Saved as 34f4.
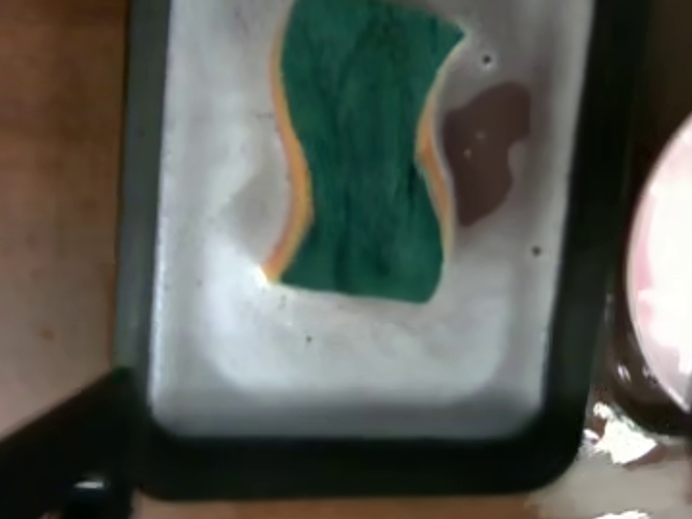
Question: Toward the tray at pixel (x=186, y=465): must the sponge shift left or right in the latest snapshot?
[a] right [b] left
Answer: [b] left

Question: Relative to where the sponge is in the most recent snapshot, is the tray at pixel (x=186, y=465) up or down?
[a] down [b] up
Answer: [a] down

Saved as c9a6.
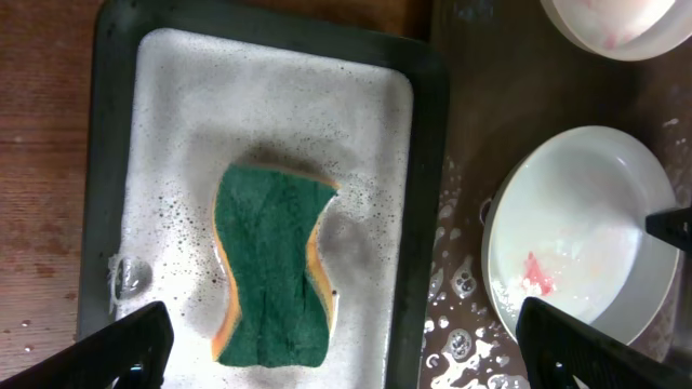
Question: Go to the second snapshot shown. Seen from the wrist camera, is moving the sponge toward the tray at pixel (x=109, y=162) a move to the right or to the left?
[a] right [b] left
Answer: [b] left

